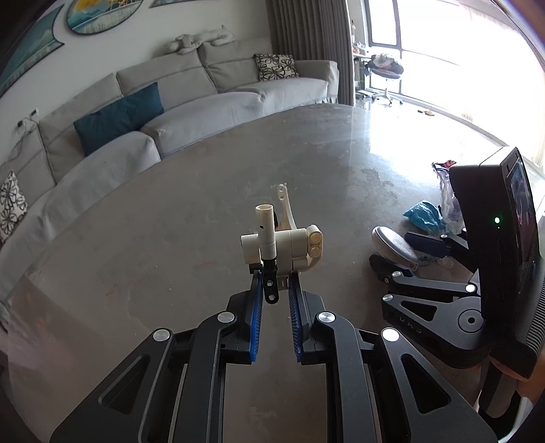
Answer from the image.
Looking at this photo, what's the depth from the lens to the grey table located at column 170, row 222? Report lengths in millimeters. It's about 275 millimeters away.
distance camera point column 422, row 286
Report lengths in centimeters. Looks like 11.2 centimeters.
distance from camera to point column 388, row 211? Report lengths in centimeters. Approximately 24.1 centimeters.
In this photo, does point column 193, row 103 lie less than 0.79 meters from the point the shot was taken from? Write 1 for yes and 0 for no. 0
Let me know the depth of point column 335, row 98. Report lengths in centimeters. 163.9 centimeters, roughly.
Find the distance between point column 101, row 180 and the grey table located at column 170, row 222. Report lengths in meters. approx 0.836 meters
